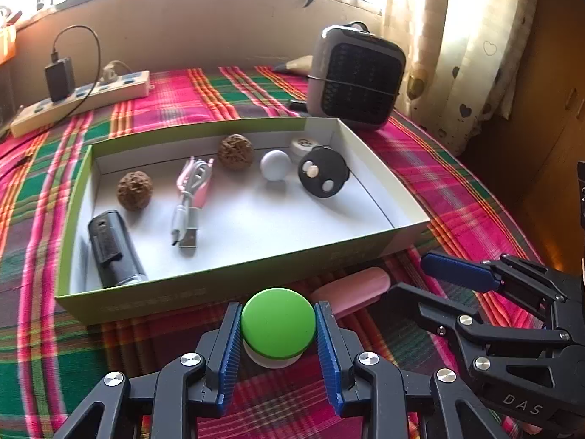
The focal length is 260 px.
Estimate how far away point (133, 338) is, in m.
0.124
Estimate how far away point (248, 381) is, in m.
0.123
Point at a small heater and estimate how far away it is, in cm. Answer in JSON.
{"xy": [356, 76], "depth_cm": 25.6}
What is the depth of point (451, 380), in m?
0.060
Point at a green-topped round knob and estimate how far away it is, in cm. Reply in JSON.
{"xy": [278, 323], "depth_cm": 10.2}
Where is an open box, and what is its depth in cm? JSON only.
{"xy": [210, 289], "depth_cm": 13.2}
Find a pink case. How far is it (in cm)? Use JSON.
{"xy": [351, 289], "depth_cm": 14.1}
